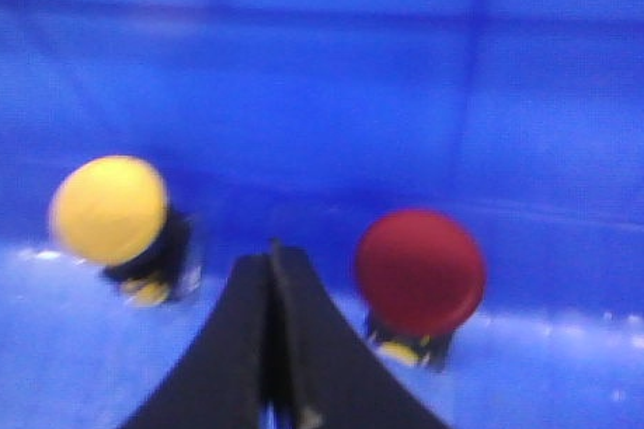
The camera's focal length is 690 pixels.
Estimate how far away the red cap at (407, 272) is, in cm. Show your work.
Physical size ≈ 3.8 cm
Edge pixels: (355, 272), (484, 272)
Apparent size = 484 - 355 = 129 px
Depth = focal length · physical size / apparent size = 690 · 3.8 / 129 = 20.3 cm
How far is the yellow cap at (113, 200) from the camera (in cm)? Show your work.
Physical size ≈ 3.7 cm
Edge pixels: (84, 257), (135, 157)
Apparent size = √((135 - 84)² + (257 - 157)²) = 112 px
Depth = focal length · physical size / apparent size = 690 · 3.7 / 112 = 22.8 cm
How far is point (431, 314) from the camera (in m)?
0.203
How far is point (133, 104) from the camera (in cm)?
25.9
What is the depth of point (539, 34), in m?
0.184
